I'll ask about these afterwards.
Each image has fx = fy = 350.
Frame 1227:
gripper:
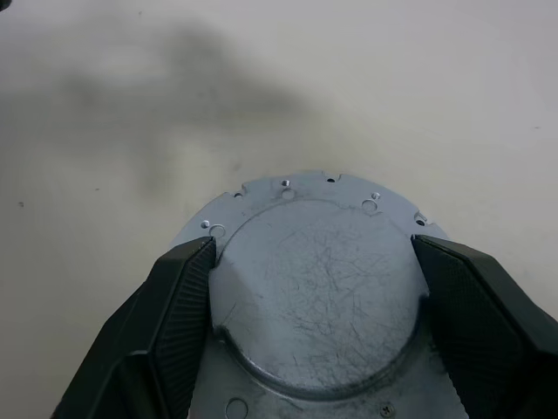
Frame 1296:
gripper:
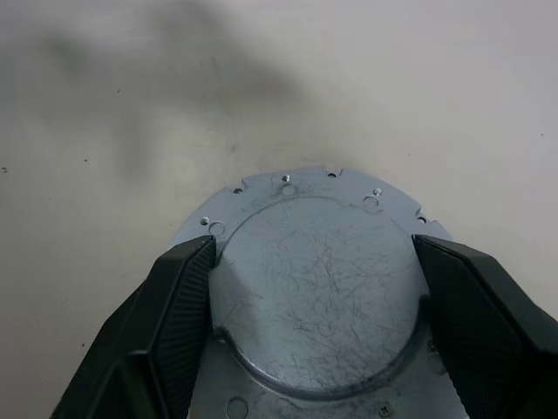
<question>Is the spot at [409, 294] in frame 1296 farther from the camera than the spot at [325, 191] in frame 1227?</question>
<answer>No</answer>
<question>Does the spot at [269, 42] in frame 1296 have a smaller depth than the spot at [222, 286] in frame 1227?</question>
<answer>No</answer>
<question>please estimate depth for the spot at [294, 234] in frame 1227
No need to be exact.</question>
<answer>4 inches</answer>
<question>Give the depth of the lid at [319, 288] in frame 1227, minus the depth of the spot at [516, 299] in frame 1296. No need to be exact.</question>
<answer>1 inch</answer>
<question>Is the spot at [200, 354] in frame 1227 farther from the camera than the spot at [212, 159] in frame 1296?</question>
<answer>No</answer>
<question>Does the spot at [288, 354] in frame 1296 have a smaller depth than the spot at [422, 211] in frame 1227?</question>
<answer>Yes</answer>
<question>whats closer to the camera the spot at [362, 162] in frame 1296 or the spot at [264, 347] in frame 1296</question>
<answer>The spot at [264, 347] in frame 1296</answer>
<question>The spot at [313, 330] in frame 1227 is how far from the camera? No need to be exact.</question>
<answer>3 inches</answer>
